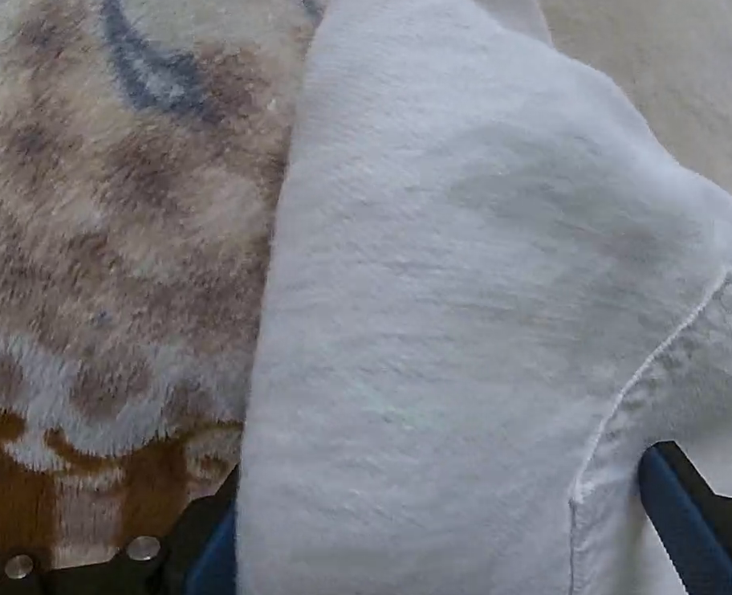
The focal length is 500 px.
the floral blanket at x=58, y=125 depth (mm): 83
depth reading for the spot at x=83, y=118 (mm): 85
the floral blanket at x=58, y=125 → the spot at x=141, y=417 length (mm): 63
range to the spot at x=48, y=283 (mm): 87
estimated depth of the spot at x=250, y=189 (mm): 102
